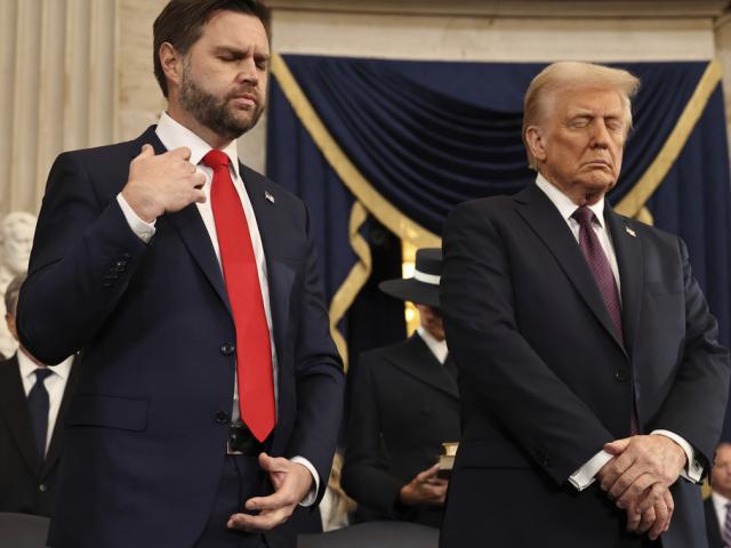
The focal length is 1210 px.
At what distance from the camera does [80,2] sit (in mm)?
6574

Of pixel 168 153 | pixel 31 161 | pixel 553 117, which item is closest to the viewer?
pixel 168 153

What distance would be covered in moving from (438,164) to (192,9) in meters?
4.30

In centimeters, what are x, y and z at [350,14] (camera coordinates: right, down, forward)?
(-9, -149, 694)

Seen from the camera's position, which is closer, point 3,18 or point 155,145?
point 155,145

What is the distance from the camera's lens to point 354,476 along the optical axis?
4258 mm

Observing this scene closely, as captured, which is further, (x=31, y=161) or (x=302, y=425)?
(x=31, y=161)

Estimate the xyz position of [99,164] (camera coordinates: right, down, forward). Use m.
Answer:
(-0.52, -0.22, 2.38)

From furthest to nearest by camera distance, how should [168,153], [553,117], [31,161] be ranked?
[31,161] → [553,117] → [168,153]

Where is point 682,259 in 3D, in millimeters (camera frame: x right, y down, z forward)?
(791, -36, 3016)

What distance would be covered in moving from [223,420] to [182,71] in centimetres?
77

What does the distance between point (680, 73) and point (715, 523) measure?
2.71 metres

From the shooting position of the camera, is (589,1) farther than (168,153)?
Yes

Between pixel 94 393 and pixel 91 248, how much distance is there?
28cm

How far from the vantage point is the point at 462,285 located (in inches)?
108

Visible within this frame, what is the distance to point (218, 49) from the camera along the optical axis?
97.9 inches

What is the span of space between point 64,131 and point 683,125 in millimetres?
3416

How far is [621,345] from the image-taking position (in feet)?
8.75

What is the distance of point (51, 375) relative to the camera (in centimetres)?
439

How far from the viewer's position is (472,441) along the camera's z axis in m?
2.69

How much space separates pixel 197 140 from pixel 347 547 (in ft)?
3.03

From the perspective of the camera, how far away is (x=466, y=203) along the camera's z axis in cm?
291

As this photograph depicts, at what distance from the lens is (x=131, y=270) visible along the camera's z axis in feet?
7.00
